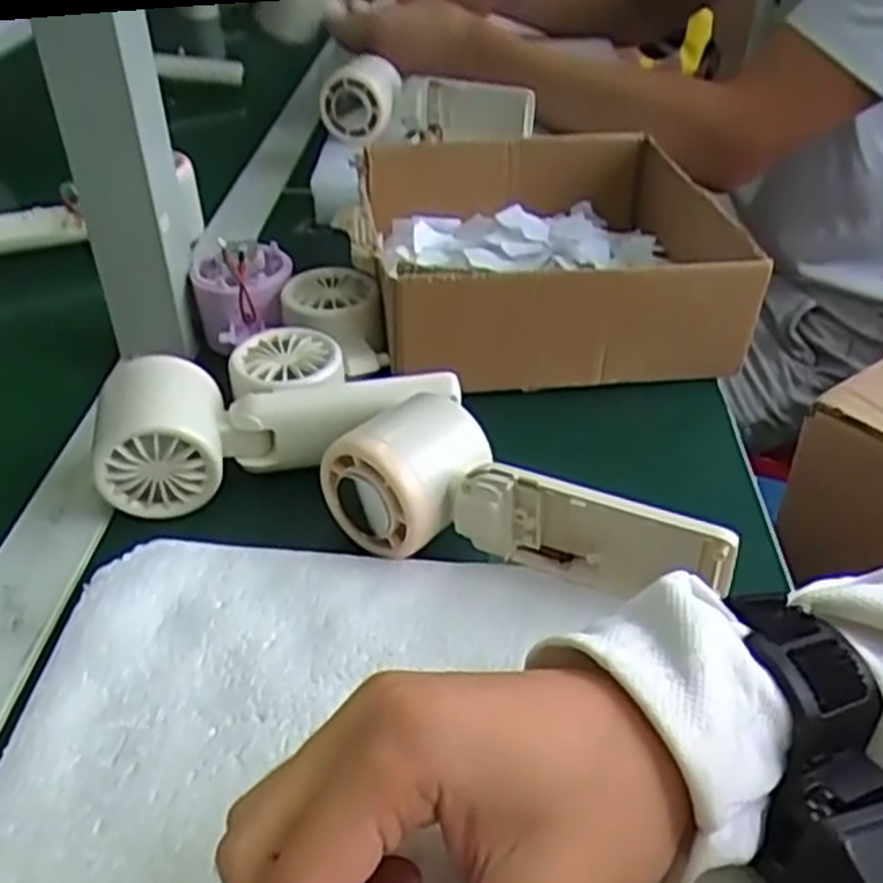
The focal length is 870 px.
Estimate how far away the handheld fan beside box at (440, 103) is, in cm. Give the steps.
Edge pixels: (319, 100), (535, 100)
True span ≈ 16.9 cm
Apparent span = 535 - 319 = 216 px
Distance = focal length × true span / apparent span = 870 × 16.9 / 216 = 68.1 cm
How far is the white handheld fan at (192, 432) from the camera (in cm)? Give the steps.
Edge pixels: (99, 400), (461, 400)
True span ≈ 17.1 cm
Apparent span = 461 - 99 = 362 px
Distance = focal length × true span / apparent span = 870 × 17.1 / 362 = 41.1 cm
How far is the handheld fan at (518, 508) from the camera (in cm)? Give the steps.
Edge pixels: (319, 470), (738, 537)
True span ≈ 16.7 cm
Apparent span = √((738 - 319)² + (537 - 470)²) = 424 px
Distance = focal length × true span / apparent span = 870 × 16.7 / 424 = 34.3 cm
